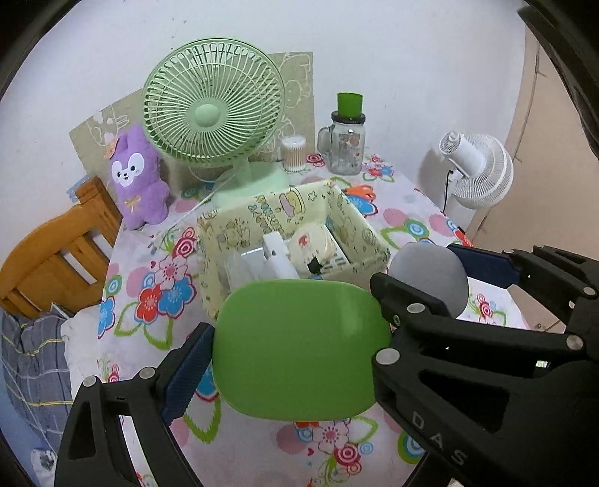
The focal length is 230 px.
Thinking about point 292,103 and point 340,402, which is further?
point 292,103

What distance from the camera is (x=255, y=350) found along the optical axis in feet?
0.332

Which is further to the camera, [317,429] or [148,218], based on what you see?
[148,218]

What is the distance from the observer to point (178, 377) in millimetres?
69

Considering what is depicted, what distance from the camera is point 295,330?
0.347 feet

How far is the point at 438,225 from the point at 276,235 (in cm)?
30.9

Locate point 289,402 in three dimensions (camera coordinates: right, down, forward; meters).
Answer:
(-0.006, 0.064, 0.091)

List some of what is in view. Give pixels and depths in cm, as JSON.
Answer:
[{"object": "green case", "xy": [301, 348], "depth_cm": 10.1}]

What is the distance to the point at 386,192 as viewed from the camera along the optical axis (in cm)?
45.1

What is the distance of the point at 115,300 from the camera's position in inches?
12.37

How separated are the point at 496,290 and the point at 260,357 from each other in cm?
40.4

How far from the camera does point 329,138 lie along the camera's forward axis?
1.482 feet

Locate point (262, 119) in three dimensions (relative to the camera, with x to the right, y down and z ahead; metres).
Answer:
(-0.056, -0.201, 0.275)

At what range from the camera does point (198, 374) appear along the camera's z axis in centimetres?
8.5

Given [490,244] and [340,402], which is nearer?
[340,402]

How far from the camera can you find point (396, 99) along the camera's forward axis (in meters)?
0.508

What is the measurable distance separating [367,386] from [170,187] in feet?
1.953

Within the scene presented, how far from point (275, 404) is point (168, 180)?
0.571m
